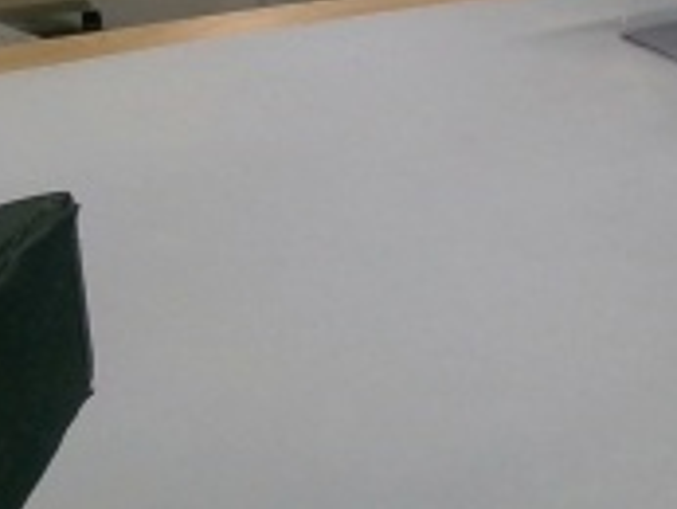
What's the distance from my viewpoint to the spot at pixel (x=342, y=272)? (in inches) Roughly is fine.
About 11 inches
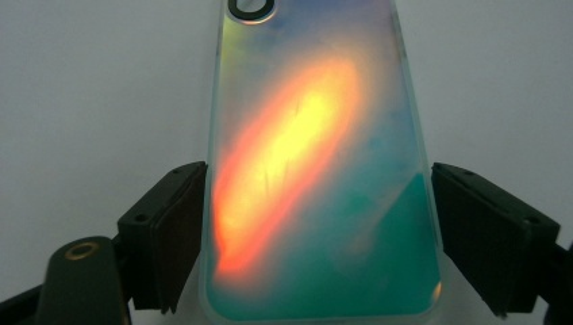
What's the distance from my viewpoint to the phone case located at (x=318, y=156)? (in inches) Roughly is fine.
About 4 inches
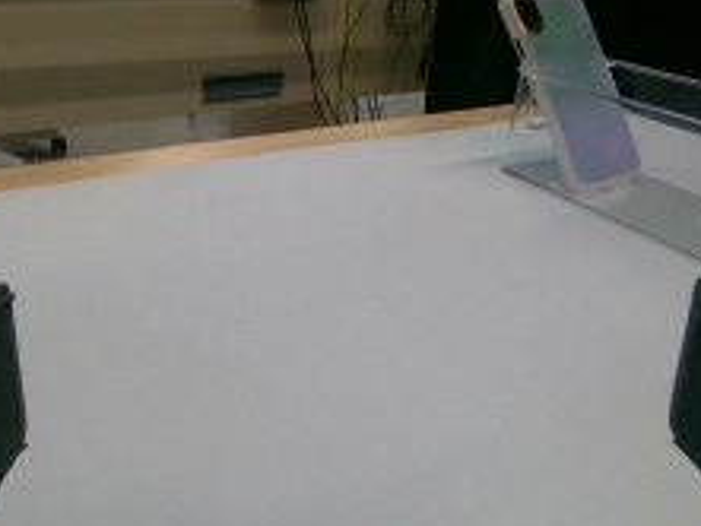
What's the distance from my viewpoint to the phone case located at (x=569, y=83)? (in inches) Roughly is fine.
About 18 inches
